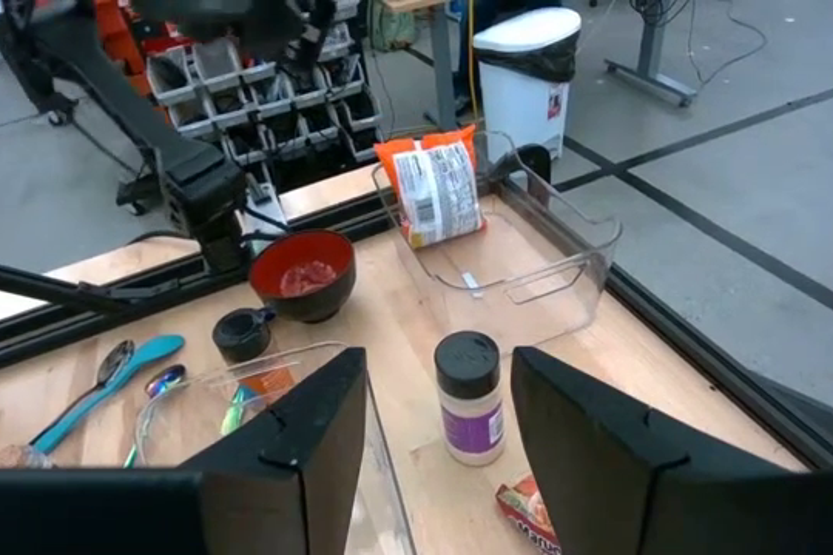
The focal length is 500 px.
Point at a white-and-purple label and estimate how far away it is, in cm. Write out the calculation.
Position in the image: (474, 433)
Opposite edges: (444, 431), (501, 427)
Apparent span = √((501 - 444)² + (431 - 427)²) = 57 px
Actual span ≈ 4.2 cm
Distance from the camera = focal length × actual span / apparent span = 500 × 4.2 / 57 = 36.8 cm
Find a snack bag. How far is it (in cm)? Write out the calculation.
Position in the image: (429, 164)
Opposite edges: (424, 136), (442, 239)
Apparent span = √((442 - 424)² + (239 - 136)²) = 105 px
Actual span ≈ 12.0 cm
Distance from the camera = focal length × actual span / apparent span = 500 × 12.0 / 105 = 57.1 cm
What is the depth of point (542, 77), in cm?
196.2
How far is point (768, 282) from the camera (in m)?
1.55
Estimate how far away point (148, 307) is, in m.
0.60
